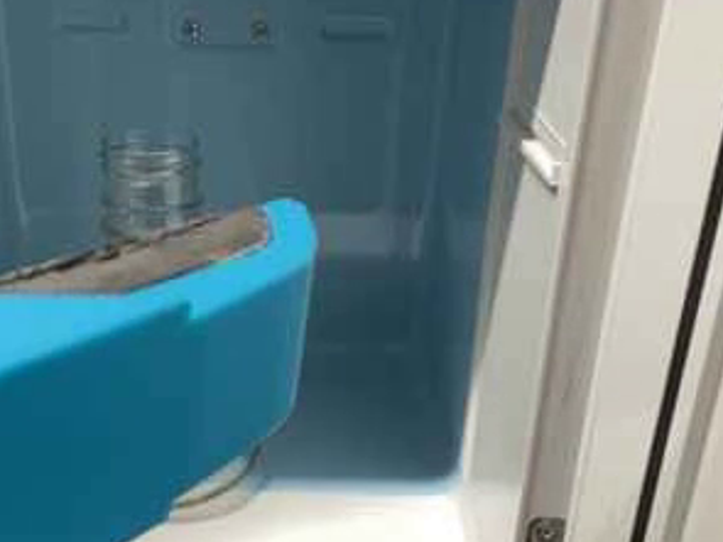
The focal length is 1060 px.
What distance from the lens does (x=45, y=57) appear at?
1.543ft

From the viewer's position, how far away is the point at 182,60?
0.481 metres

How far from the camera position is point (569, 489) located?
335mm

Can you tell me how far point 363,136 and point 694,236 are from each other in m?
0.257

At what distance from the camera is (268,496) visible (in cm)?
42.6

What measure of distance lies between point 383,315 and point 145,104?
0.157 meters

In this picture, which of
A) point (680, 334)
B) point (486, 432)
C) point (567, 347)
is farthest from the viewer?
point (486, 432)

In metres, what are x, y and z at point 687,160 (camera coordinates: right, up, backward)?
(0.078, 0.026, -0.268)

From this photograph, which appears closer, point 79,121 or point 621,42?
point 621,42

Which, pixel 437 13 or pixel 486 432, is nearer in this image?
pixel 486 432

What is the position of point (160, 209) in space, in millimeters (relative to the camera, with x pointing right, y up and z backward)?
(-71, 22, -375)

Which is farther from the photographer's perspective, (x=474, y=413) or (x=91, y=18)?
(x=91, y=18)

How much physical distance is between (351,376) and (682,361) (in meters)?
0.260

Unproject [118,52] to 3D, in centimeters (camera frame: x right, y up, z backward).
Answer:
(-10.7, 9.6, -47.5)

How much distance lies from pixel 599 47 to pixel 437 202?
23.3cm

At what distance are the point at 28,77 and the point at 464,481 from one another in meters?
0.257

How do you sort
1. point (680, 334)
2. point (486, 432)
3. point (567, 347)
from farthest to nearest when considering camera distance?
point (486, 432)
point (567, 347)
point (680, 334)

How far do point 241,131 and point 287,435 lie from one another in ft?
0.468

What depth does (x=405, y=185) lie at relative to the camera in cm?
51.8

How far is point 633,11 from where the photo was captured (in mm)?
277

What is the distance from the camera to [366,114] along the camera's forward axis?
501mm

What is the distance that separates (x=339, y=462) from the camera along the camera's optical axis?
0.451 metres

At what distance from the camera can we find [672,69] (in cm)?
27.0
